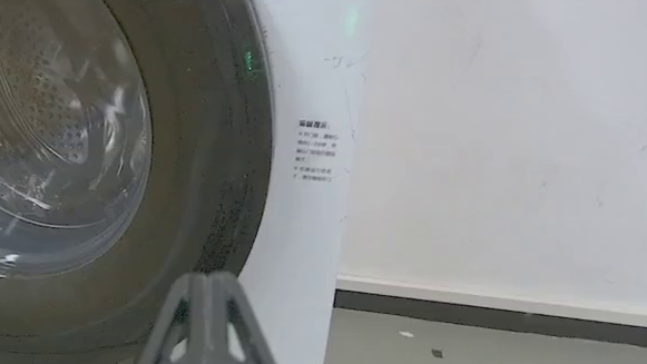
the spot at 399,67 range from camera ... 0.909 m
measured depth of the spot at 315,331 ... 0.485 m
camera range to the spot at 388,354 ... 0.971 m
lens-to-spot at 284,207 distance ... 0.444 m
